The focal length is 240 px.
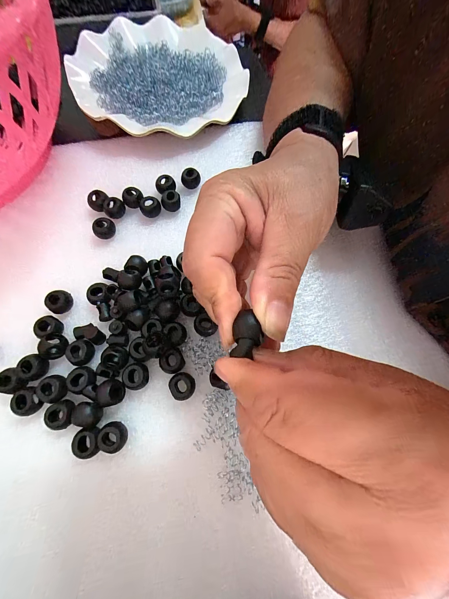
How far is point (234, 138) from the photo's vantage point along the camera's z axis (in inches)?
10.04

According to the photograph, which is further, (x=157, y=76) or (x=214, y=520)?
(x=157, y=76)

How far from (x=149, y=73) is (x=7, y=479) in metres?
0.381

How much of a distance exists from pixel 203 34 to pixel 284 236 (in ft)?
1.267

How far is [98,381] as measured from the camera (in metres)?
0.170

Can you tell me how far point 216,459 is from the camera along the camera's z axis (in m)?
0.158

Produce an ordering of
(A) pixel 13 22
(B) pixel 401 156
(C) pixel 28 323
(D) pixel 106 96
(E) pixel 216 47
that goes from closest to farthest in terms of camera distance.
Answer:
(A) pixel 13 22
(C) pixel 28 323
(B) pixel 401 156
(D) pixel 106 96
(E) pixel 216 47

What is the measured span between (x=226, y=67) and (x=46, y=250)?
0.937 ft

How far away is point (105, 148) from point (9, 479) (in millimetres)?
284

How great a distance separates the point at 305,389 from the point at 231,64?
370 millimetres

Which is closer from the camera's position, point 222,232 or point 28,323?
point 222,232

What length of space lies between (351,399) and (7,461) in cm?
21.4

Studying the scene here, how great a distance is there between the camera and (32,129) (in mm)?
177

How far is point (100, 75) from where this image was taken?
0.258 meters

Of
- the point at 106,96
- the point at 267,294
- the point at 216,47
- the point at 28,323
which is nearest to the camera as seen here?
the point at 267,294

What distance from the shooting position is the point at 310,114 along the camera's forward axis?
0.161 m

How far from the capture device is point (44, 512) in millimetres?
151

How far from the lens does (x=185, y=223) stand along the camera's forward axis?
8.64 inches

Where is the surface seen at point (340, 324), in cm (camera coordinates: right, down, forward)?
(9.6, 2.1, 20.3)

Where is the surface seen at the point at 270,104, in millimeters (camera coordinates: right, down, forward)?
(46, -194, 243)

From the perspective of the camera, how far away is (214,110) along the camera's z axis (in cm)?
26.6

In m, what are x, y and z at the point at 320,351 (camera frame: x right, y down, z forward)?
(0.041, 0.022, 0.103)

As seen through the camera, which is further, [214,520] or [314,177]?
[214,520]
